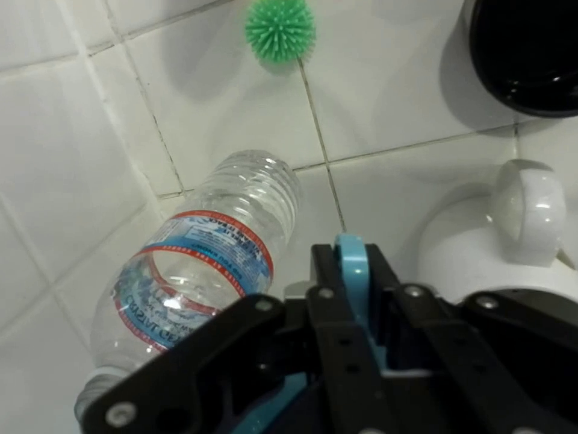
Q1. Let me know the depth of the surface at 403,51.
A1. 10.1 in.

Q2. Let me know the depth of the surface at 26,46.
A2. 10.3 in.

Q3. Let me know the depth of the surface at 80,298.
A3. 10.4 in.

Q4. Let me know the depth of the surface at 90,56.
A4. 11.8 in.

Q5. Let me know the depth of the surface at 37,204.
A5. 9.7 in.

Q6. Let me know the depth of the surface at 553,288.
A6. 7.9 in.

